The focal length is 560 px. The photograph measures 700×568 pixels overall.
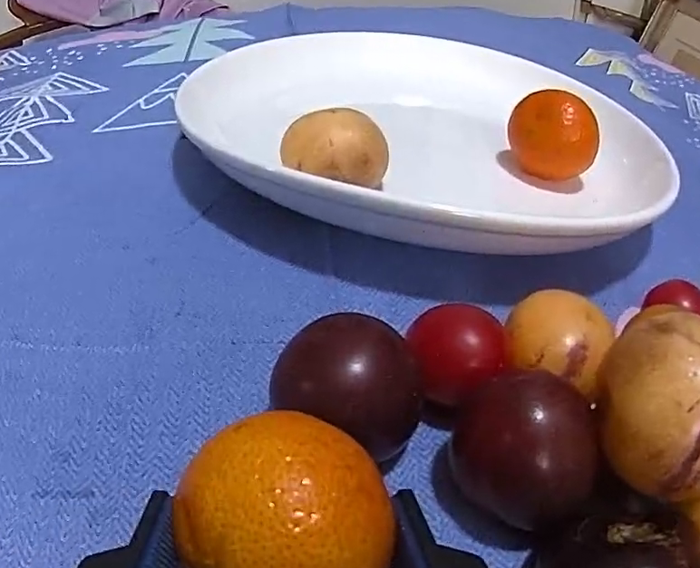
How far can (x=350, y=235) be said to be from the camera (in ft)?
0.750

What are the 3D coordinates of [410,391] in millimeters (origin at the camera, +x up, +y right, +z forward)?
(-26, 15, 135)

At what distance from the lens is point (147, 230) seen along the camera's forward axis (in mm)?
227

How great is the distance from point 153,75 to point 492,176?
259mm

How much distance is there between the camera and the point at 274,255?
216 millimetres

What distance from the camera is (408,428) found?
13.7cm

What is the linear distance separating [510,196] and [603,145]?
0.329 feet

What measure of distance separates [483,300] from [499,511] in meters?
0.097

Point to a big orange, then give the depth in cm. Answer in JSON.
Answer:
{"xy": [285, 521], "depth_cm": 9.0}

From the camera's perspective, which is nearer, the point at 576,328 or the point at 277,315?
the point at 576,328

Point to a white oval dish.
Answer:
(632, 198)

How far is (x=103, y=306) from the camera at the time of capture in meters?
0.188

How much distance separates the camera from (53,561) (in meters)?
0.113

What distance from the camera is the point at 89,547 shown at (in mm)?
118

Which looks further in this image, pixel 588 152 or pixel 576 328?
pixel 588 152

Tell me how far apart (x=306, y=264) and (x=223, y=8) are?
855 millimetres

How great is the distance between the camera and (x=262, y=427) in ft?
0.346

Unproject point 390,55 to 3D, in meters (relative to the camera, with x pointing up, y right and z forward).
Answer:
(0.160, 0.031, 0.368)

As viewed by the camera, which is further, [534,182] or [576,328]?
[534,182]
